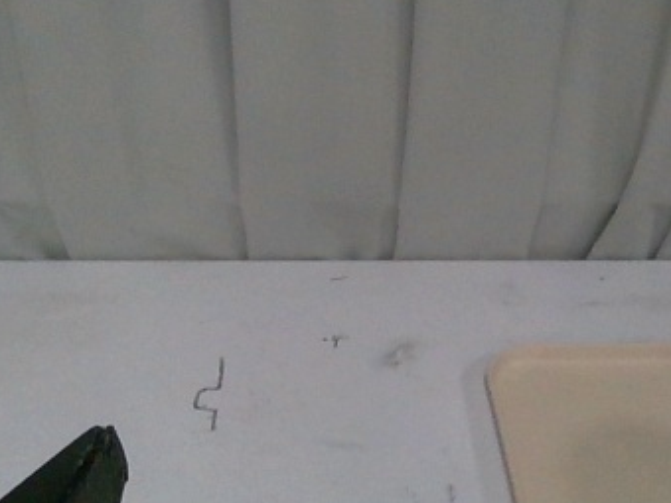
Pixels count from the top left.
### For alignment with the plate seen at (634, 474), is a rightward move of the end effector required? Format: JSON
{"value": true}

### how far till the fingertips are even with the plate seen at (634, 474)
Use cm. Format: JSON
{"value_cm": 24.7}

